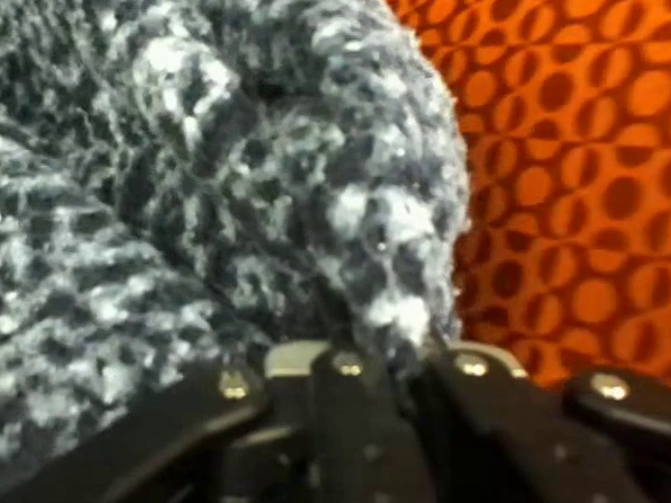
What's the range from the camera to the spot at column 421, row 379? roughly 133 millimeters
Let me know the depth of the spot at column 536, row 213. roughly 271 millimeters
Depth of the spot at column 655, row 218 from the viewer? roughly 244 millimeters
Can you tell how far the spot at column 155, row 444 is from the camera? roughly 105 millimeters
Give an estimate of the distance between the spot at column 155, row 444 and the spot at column 536, row 213. roughly 190 millimeters
Quick check: how far is the spot at column 519, row 338 from the spot at column 655, row 218? roughly 53 millimeters
Taking depth into account, what's the distance between the spot at column 524, row 191 and the spot at column 421, row 379? roughly 155 millimeters
